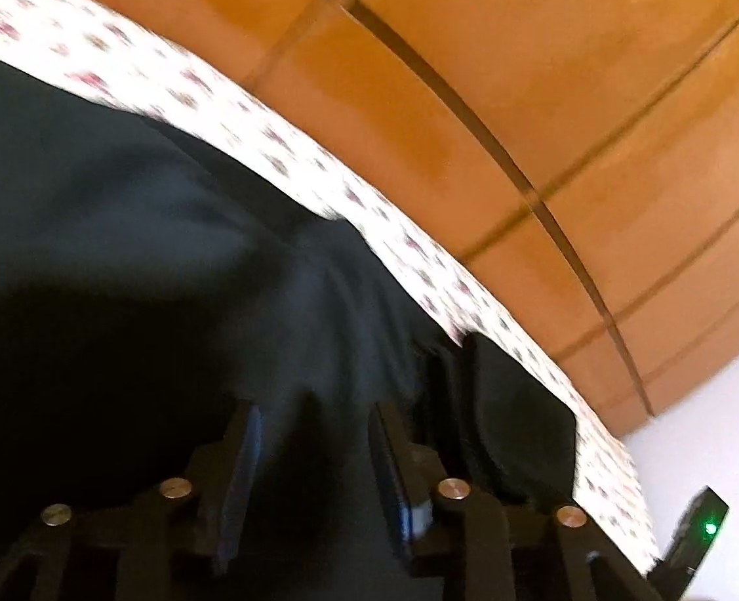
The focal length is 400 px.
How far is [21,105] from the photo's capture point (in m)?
0.12

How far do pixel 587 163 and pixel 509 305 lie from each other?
289mm

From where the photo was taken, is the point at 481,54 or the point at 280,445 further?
the point at 481,54

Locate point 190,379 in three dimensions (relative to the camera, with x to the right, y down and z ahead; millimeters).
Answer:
(-65, 29, 135)

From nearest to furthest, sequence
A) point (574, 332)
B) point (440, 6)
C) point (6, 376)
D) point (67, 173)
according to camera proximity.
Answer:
point (6, 376) < point (67, 173) < point (440, 6) < point (574, 332)

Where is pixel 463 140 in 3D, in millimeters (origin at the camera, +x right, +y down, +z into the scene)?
(129, -207, 489)

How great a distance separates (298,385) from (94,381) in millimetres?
88

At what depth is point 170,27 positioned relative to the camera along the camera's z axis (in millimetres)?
343

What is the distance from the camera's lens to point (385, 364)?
0.746ft

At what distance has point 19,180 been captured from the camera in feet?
0.37

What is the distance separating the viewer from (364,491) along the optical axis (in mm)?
165

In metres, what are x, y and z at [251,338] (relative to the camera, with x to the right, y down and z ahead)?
(-0.050, 0.017, 0.166)

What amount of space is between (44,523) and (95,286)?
0.09 m

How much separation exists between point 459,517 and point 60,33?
0.38 meters

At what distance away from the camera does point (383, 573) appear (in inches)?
5.69

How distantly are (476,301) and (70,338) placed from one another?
0.47 metres

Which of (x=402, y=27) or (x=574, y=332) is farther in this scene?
(x=574, y=332)

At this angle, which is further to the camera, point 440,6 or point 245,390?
point 440,6

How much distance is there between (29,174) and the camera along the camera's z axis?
116 mm

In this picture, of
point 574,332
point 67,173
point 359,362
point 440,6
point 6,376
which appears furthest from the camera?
point 574,332

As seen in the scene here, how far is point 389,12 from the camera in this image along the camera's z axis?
0.37 meters

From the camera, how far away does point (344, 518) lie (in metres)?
0.15

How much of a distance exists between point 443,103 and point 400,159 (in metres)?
0.09
